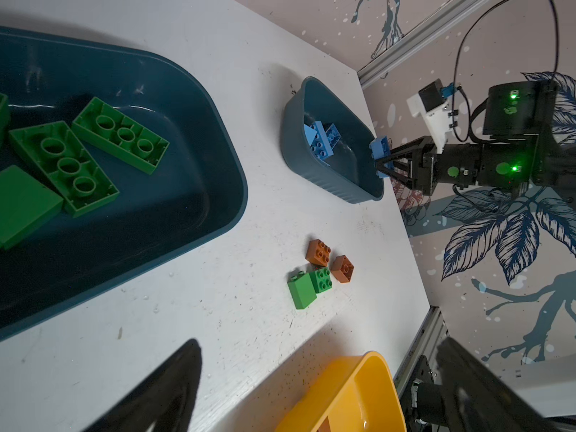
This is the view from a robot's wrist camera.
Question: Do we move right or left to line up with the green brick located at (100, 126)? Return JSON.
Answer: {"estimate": "left"}

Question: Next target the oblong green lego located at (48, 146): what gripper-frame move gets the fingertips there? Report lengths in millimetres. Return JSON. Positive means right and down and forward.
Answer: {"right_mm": -205, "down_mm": -45, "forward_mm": 127}

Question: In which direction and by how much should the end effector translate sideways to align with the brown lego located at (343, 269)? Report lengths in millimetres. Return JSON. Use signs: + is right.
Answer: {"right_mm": 45}

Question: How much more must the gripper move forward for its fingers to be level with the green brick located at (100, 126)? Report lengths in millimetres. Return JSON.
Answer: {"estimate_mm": 157}

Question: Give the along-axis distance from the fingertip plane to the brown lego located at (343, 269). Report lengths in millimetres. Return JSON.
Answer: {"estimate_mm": 267}

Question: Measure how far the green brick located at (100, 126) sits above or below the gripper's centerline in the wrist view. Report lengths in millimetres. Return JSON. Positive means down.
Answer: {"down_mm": -54}

